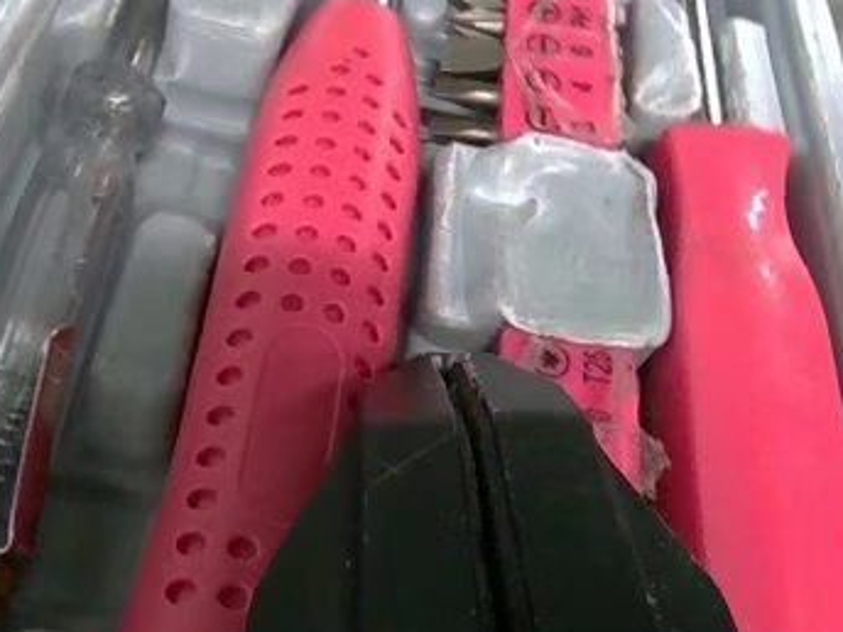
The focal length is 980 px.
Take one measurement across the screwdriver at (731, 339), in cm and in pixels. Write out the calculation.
True span ≈ 2.0 cm
Endpoints: (658, 353), (824, 322)
Apparent span = √((824 - 658)² + (353 - 322)²) = 169 px
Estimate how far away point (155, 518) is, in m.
0.094
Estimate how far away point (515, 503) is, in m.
0.067
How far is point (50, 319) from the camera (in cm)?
9.8
